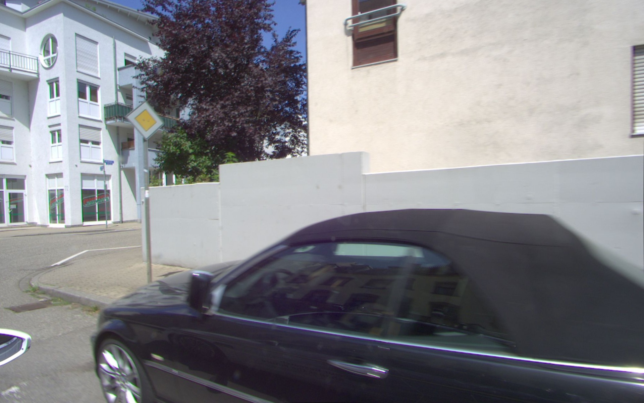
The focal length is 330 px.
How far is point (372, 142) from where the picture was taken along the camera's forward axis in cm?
682

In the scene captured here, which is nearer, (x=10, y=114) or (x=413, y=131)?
(x=413, y=131)

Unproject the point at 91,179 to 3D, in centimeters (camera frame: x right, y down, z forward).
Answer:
(-1527, -180, 2180)

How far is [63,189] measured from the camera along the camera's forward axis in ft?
78.8

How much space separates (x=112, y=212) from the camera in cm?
2295

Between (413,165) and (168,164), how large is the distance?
21.6 ft

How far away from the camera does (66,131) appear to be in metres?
20.7

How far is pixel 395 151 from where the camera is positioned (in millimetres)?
6624

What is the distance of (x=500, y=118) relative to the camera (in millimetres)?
5837

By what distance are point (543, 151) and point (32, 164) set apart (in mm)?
28734

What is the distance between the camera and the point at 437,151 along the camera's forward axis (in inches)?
249

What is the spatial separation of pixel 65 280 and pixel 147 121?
144 inches

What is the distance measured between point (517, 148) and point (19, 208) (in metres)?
30.9

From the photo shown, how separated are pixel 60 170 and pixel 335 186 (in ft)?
75.9

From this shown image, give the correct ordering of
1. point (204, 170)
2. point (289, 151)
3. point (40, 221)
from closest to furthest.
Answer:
point (204, 170) < point (289, 151) < point (40, 221)

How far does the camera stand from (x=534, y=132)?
5.63 m

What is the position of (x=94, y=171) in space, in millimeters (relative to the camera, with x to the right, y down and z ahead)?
(-15128, -2293, 21862)

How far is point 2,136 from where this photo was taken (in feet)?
68.5

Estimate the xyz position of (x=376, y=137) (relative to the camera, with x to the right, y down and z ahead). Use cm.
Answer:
(112, -140, 679)

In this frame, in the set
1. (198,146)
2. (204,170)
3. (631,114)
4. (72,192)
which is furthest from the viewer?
(72,192)

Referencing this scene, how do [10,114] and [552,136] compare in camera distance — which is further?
[10,114]

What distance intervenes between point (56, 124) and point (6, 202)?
574cm

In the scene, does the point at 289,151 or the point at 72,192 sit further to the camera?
the point at 72,192
